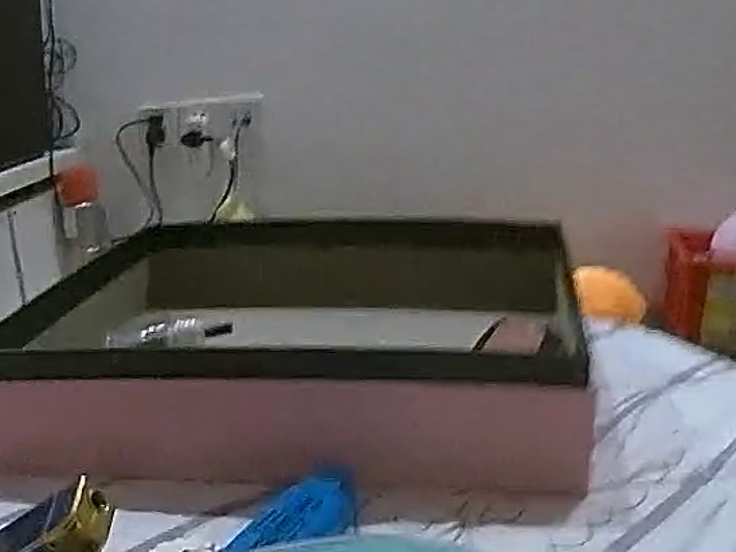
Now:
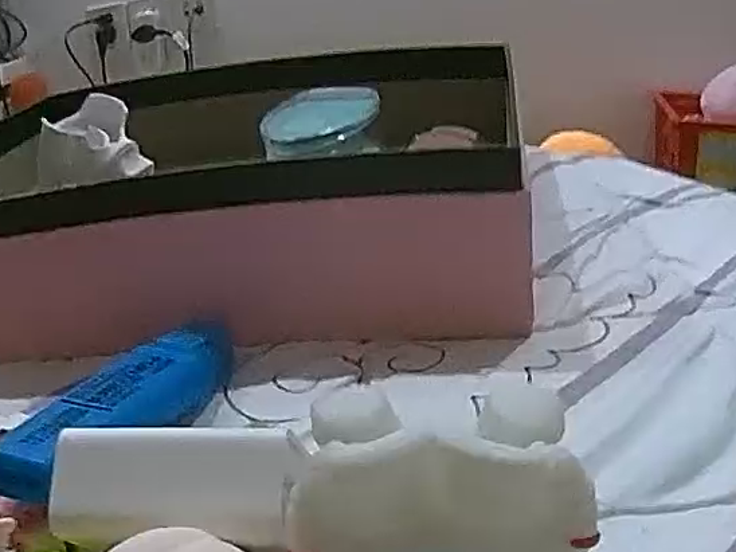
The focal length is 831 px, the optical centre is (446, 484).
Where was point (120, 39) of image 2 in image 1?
[169, 141]
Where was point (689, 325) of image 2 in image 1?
[707, 492]
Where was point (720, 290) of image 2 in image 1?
[731, 462]
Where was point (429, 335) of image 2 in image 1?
[507, 491]
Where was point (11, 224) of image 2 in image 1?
[171, 370]
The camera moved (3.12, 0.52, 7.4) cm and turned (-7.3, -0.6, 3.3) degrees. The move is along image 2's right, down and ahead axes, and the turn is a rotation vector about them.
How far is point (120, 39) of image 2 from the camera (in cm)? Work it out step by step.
In image 1: (169, 141)
Lens distortion: too large to triangulate
Estimated depth ~ 119.8 cm
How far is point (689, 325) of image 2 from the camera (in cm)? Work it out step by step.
In image 1: (707, 492)
Lens distortion: too large to triangulate
Estimated depth ~ 24.1 cm
